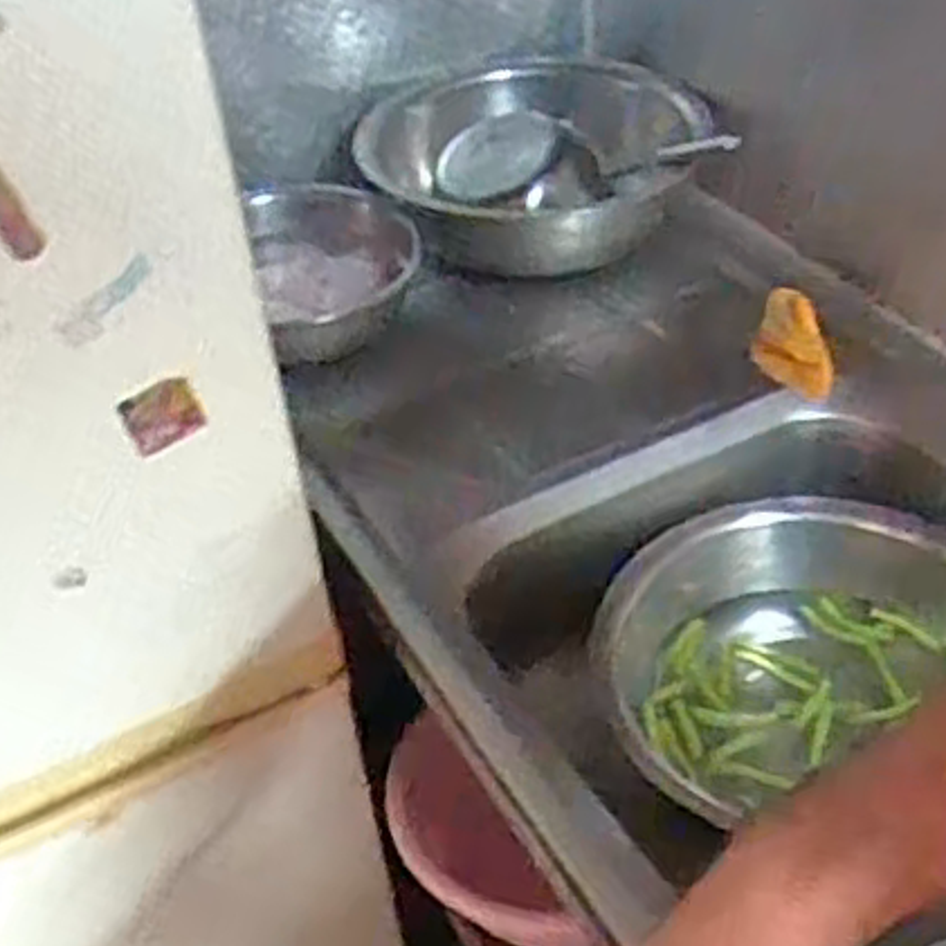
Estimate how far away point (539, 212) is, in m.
1.308
